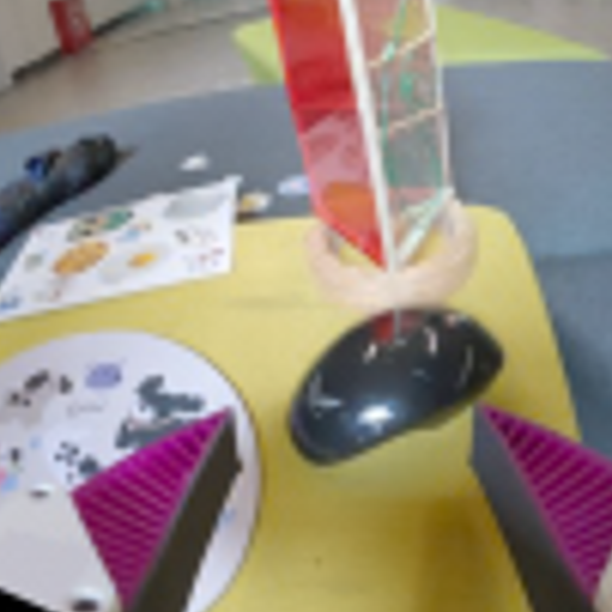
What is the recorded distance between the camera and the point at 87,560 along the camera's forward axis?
8.4 cm

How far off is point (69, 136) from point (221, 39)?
2.948 m

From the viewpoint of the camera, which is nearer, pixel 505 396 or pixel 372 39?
pixel 372 39

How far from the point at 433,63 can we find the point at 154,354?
23.0 cm

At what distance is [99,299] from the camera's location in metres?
0.358

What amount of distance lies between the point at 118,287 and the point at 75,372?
0.270 feet

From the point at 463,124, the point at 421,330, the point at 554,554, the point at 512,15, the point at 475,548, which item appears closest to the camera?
the point at 554,554

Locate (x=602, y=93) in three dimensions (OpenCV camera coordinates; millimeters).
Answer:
(389, -263, 572)

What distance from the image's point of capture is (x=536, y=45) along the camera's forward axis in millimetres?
746

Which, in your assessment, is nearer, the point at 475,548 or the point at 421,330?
the point at 475,548

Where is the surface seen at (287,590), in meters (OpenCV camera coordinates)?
(-0.009, 0.115, 0.188)

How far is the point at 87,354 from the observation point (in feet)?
1.021

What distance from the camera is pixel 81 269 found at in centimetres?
39.3

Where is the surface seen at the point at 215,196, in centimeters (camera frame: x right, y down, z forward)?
(-7.9, -9.2, 44.6)

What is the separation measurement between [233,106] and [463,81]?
0.350m

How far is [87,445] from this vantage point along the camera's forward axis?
0.257 m

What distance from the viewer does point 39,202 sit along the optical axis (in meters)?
0.592

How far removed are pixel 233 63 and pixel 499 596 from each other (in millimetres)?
2967

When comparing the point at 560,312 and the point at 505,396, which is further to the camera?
the point at 560,312

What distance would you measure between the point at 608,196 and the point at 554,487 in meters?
0.395

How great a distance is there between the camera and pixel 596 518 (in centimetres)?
9.1

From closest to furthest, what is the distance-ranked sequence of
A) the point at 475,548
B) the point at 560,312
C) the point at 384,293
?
the point at 475,548, the point at 384,293, the point at 560,312

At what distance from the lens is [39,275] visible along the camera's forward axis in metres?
0.400
